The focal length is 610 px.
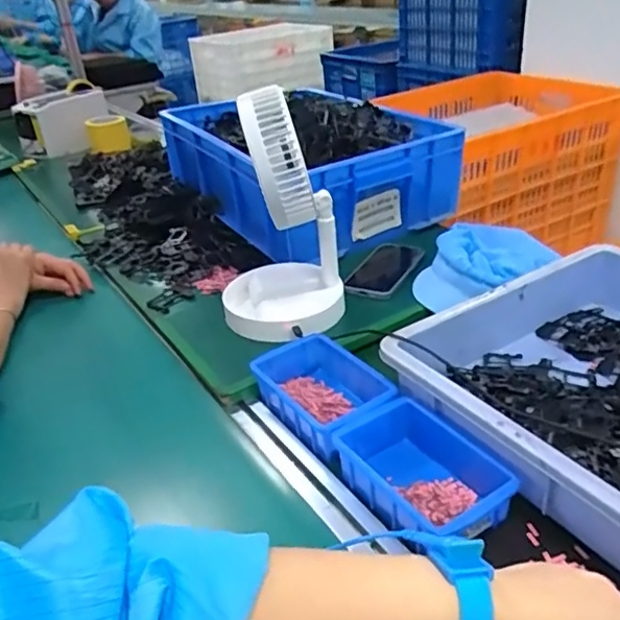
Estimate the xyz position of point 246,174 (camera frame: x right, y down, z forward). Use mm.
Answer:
(-98, -210, 954)

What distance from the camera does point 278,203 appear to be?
677mm

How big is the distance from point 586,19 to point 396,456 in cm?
143.1

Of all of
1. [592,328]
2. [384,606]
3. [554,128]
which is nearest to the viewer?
[384,606]

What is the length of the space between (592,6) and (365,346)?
127.8cm

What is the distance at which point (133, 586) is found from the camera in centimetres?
27.1

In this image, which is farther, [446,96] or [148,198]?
[446,96]

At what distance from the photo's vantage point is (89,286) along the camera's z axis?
3.125 ft

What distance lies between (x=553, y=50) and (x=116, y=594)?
68.35 inches

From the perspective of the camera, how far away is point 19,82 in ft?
6.30

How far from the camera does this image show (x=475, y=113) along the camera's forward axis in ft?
5.44

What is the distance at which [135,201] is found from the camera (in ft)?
3.64

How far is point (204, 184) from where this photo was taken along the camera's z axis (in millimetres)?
1160

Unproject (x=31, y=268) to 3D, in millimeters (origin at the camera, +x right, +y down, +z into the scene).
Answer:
(-411, -61, 908)

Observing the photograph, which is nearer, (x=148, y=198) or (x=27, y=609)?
(x=27, y=609)

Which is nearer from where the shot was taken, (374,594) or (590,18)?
(374,594)

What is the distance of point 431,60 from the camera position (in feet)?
6.17

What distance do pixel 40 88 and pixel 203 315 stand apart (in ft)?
4.34

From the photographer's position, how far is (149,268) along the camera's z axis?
95.7 cm

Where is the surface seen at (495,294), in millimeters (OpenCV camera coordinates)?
(208, -17, 688)

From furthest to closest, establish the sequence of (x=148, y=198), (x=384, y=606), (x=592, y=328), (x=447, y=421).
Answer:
(x=148, y=198) → (x=592, y=328) → (x=447, y=421) → (x=384, y=606)

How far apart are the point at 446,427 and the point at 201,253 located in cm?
50.7

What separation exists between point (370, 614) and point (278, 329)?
471 mm
